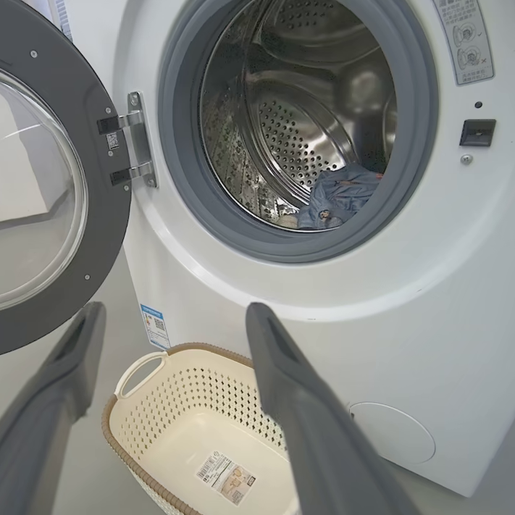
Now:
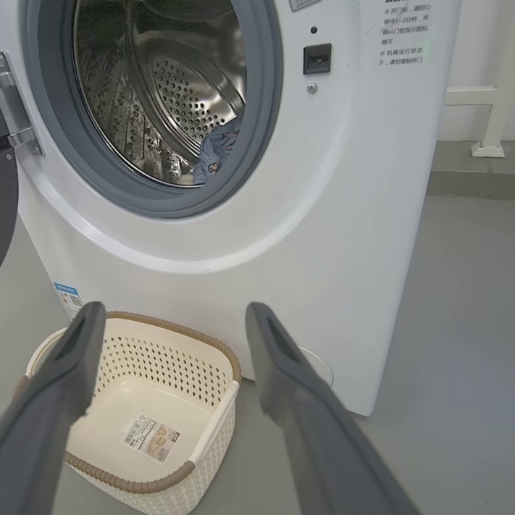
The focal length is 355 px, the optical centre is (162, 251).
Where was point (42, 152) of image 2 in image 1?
[156, 184]
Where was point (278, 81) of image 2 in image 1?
[428, 147]
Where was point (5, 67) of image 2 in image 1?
[137, 106]
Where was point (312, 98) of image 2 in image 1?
[465, 169]
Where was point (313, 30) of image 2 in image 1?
[478, 104]
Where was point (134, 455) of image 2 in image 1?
[206, 490]
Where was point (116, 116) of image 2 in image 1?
[220, 151]
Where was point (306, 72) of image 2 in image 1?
[463, 143]
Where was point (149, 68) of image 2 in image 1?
[256, 106]
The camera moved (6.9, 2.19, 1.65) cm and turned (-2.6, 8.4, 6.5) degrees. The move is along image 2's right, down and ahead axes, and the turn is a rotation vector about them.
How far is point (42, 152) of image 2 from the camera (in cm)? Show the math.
Match in image 1: (156, 184)
Lens distortion: small
With the camera's turn undone = (156, 184) rotated by (2.6, -8.4, -6.5) degrees = (94, 170)
Disparity in x = 94 - 42 = 52 px
Pixels from centre = 94 - 162 = -68 px
Depth = (focal length * move right - pixels from centre * move ahead) / disparity = (355 * 6.9 - (-68) * 1.65) / 52 = (2449.5 - (-112.2)) / 52 = 2561.7 / 52 = 49.3 cm
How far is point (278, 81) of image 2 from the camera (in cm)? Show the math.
Match in image 1: (428, 147)
Lens distortion: too large to triangulate
Depth by eye: about 30.1 cm
